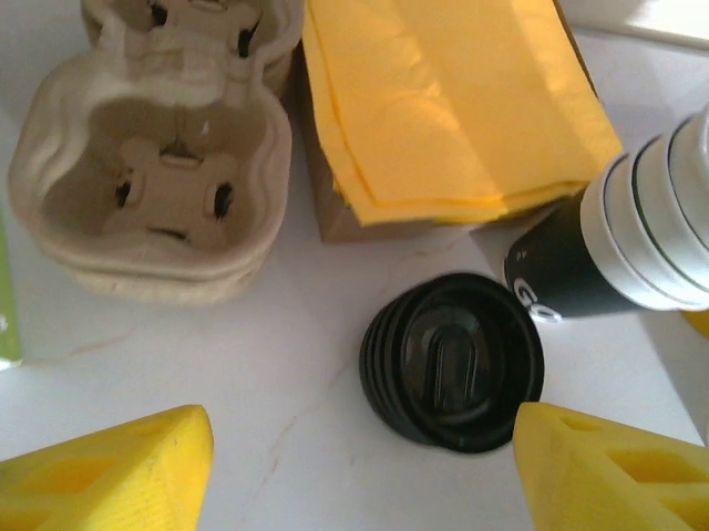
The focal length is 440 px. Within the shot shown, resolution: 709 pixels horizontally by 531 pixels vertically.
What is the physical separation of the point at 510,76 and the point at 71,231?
28.1 centimetres

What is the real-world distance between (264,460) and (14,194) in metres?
0.171

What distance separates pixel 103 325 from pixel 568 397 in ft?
0.970

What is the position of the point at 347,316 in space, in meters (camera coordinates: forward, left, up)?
(0.273, 0.005, -0.033)

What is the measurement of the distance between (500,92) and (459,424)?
21.6 cm

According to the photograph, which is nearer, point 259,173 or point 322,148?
point 259,173

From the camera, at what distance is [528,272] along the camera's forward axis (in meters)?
0.276

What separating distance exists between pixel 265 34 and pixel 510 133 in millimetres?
163

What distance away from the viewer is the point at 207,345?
246mm

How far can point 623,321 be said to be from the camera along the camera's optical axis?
330 millimetres

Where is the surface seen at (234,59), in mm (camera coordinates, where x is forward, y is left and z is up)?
(219, 61, 104)

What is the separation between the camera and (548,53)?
0.317 metres

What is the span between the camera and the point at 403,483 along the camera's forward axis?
0.823 feet

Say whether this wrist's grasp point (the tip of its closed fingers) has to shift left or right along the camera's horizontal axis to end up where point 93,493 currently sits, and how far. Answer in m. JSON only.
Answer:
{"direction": "left", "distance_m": 0.038}

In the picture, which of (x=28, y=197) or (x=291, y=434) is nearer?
(x=28, y=197)

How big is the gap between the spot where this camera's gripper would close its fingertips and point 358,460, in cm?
17.3

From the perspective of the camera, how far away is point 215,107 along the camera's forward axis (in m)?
0.216

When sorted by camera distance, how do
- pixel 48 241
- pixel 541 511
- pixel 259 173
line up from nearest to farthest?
pixel 541 511 → pixel 48 241 → pixel 259 173

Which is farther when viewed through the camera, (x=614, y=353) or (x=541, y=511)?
(x=614, y=353)

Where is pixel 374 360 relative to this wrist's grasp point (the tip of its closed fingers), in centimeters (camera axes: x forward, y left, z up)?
(12.7, -0.8, -1.3)

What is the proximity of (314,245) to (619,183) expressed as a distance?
17.2cm

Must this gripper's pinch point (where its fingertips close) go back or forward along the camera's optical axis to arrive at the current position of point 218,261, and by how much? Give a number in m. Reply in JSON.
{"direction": "forward", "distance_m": 0.086}

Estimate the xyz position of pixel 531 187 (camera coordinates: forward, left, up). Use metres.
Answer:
(0.271, -0.110, 0.048)

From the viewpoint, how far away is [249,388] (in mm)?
245

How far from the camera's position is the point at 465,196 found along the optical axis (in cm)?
25.4

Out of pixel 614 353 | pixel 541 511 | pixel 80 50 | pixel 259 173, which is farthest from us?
pixel 614 353

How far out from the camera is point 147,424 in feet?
0.271
